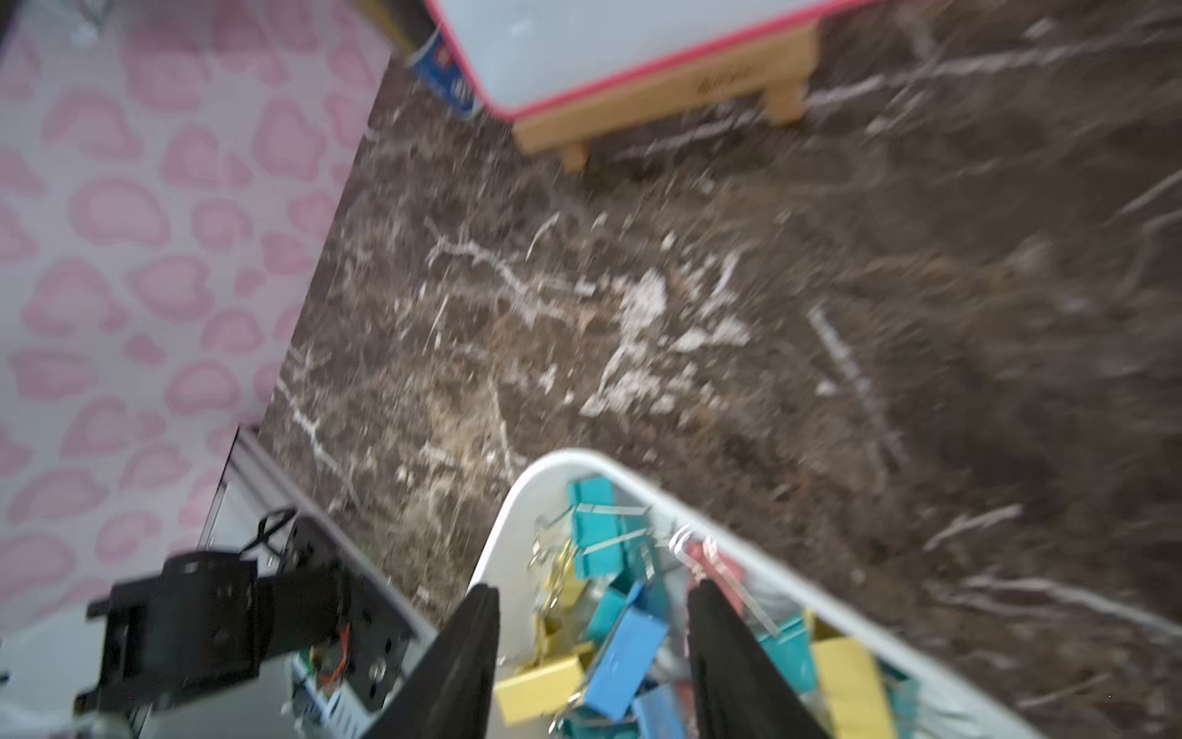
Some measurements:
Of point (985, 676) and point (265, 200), point (265, 200) is higher.
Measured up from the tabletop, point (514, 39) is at 9 centimetres.
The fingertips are 16 centimetres off the tabletop.
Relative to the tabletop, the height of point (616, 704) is 5 centimetres.
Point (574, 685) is 6 centimetres above the tabletop.
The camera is 25 centimetres above the tabletop.
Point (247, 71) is 11 centimetres above the tabletop.
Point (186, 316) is 9 centimetres above the tabletop.
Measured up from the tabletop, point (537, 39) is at 8 centimetres.
